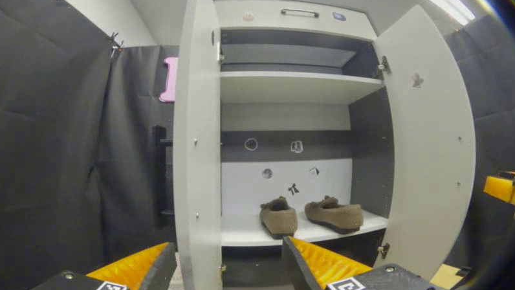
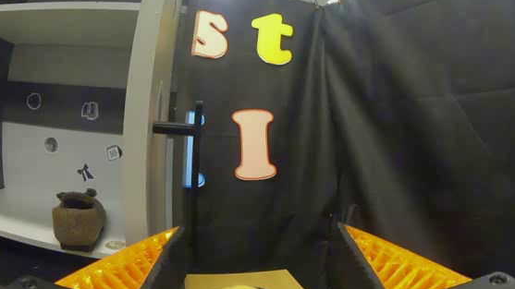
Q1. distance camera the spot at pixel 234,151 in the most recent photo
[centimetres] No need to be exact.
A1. It's 121 cm away.

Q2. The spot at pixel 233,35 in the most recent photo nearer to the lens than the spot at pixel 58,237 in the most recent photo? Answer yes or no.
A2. No.

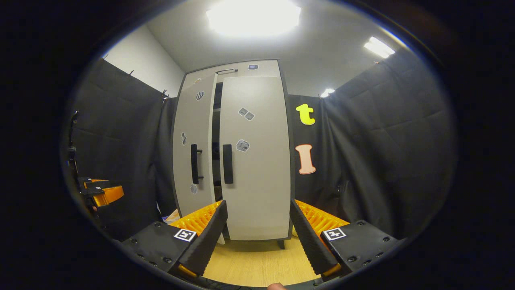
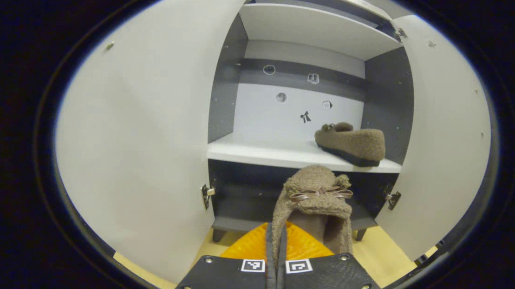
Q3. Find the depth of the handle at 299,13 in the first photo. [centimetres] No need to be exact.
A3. Estimated at 54 cm.

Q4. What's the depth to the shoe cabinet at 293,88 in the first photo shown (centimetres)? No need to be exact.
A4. Somewhere near 62 cm.

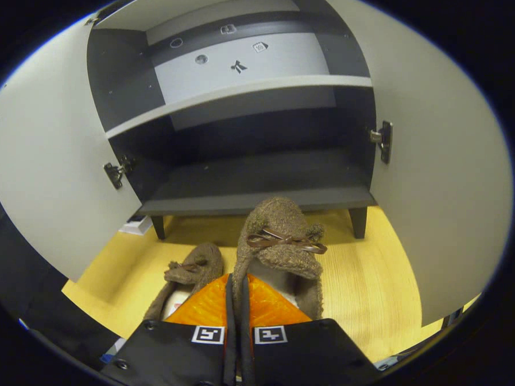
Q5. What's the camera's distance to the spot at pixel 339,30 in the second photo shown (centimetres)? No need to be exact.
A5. Around 120 cm.

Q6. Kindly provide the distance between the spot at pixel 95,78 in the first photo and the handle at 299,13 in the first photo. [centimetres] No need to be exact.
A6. About 111 cm, straight-line.

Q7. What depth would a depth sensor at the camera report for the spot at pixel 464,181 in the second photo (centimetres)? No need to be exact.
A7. Maybe 66 cm.

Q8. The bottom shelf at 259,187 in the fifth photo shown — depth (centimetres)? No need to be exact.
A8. About 33 cm.

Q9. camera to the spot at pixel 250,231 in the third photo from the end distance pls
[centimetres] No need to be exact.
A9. Depth: 39 cm.

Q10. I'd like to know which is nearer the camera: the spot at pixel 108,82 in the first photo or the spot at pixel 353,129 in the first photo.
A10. The spot at pixel 353,129 in the first photo is nearer.

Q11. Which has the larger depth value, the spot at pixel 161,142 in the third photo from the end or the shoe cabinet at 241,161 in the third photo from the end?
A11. The more distant is the spot at pixel 161,142 in the third photo from the end.

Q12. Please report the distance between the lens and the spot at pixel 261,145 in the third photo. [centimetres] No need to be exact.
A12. It's roughly 43 cm from the lens.

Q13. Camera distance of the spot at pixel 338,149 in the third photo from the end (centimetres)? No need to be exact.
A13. The camera is 108 cm from the spot at pixel 338,149 in the third photo from the end.

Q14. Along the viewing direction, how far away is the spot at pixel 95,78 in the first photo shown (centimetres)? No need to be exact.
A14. It's about 86 cm away.

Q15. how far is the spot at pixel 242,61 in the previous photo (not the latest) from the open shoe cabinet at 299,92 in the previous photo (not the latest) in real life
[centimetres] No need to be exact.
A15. About 24 cm.

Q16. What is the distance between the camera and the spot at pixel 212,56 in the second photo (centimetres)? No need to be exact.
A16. Roughly 118 cm.

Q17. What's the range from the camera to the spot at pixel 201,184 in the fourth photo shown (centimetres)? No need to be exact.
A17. Close to 28 cm.

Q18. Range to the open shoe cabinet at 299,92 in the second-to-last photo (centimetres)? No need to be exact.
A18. Roughly 48 cm from the viewpoint.

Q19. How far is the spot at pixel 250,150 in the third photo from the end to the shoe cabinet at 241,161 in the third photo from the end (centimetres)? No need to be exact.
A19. Straight line: 5 cm.

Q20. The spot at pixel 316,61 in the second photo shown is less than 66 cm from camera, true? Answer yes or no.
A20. No.

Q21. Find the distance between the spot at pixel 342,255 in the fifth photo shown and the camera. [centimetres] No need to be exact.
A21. 30 cm or so.

